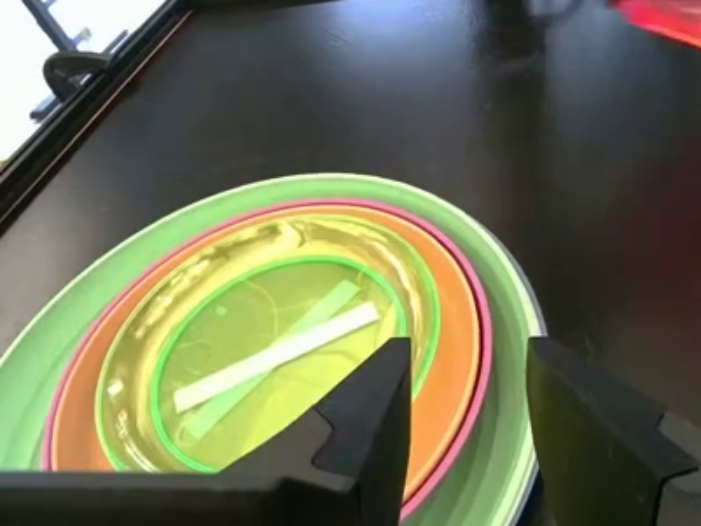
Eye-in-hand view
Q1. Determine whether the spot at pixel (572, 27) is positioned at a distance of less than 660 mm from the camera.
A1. yes

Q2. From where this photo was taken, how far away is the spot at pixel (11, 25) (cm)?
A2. Its depth is about 360.1 cm.

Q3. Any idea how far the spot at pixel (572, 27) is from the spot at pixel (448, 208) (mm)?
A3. It comes to 251 mm.

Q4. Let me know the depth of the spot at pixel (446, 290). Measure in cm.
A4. About 24.6 cm from the camera.

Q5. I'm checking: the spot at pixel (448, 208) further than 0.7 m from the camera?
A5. no

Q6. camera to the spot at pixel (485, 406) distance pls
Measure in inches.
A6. Roughly 8.3 in from the viewpoint.

